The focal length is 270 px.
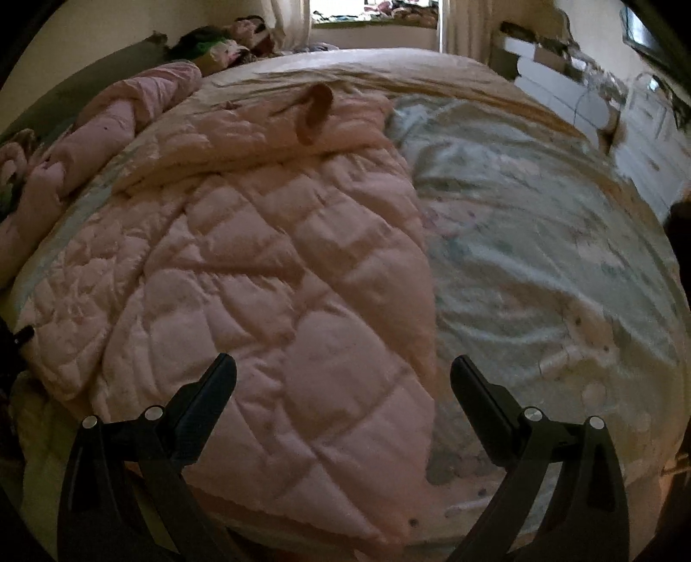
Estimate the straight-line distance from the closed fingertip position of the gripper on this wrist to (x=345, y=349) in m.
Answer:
0.017

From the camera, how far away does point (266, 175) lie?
0.280 meters

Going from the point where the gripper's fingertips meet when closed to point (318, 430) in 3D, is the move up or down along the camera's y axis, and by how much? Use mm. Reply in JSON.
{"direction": "down", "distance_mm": 39}

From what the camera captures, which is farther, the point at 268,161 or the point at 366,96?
the point at 366,96

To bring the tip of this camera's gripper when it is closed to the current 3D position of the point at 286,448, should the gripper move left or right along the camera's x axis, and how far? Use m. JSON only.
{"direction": "left", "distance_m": 0.031}

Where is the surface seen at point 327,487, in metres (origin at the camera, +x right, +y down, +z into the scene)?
(-0.008, 0.101, 0.103)

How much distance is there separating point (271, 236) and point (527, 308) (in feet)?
0.726

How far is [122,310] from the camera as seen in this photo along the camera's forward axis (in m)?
0.183

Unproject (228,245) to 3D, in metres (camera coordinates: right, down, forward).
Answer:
(-0.100, -0.034, 0.213)

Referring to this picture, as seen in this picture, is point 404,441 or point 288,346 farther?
point 288,346

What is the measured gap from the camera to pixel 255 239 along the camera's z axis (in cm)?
21.3

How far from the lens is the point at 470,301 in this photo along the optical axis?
19.1 centimetres

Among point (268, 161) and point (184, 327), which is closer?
point (184, 327)

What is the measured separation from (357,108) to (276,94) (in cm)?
41.9

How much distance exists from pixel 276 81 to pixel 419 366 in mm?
974

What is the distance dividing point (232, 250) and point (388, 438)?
7.18 inches

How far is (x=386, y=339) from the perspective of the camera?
0.485 feet

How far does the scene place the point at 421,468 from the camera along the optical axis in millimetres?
108

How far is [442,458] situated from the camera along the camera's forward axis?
0.130 metres

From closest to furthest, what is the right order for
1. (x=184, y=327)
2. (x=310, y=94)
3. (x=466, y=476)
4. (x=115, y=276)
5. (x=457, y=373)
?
(x=457, y=373), (x=466, y=476), (x=184, y=327), (x=115, y=276), (x=310, y=94)

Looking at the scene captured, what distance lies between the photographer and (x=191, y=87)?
2.867ft

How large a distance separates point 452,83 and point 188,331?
82.6 cm

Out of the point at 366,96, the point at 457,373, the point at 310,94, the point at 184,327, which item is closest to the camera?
the point at 457,373

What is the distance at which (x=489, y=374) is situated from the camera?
15.6 cm

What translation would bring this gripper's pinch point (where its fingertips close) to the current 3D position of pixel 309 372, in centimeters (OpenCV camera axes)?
(-2.0, 1.2, 1.2)

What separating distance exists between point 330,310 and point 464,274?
0.390ft

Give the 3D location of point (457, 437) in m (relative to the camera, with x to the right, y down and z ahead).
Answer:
(0.072, 0.096, 0.136)
